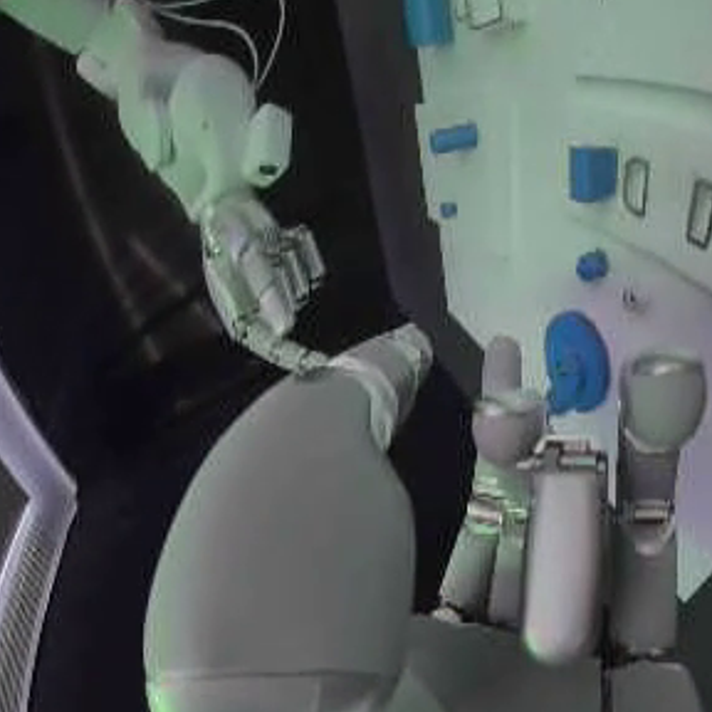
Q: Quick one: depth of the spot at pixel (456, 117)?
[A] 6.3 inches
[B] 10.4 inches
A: B
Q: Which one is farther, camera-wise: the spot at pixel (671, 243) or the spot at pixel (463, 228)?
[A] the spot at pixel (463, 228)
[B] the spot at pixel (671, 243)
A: A
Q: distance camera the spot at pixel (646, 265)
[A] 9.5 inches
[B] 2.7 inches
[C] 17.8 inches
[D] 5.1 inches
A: D
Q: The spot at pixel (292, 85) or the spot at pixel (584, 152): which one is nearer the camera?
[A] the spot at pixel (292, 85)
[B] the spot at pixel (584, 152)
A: B
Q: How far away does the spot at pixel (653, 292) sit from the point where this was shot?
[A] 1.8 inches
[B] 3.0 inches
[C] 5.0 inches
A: C
